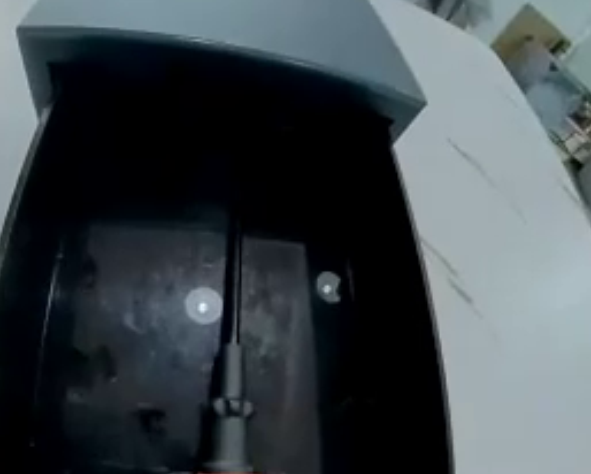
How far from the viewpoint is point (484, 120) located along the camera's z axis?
0.533 m

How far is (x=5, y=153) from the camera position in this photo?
0.198m

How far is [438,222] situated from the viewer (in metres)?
0.349

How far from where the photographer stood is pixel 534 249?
40.5 centimetres

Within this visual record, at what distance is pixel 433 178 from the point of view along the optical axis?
0.386m

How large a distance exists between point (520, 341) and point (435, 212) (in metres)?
0.154

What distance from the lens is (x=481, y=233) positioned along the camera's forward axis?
371mm

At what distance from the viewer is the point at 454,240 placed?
13.60 inches

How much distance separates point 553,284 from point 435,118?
255 mm

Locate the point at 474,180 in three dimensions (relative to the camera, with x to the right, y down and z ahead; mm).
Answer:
(221, -73, 421)

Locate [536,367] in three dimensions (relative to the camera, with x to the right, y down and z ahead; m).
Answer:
(0.248, 0.120, 0.309)

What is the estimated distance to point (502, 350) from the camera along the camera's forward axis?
299 mm

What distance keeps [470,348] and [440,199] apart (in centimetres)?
15.9

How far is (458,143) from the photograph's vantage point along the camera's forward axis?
1.485 feet

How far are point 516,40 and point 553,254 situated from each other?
11.054 feet

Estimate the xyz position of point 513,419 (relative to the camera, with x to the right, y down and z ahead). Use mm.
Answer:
(202, 153, 267)
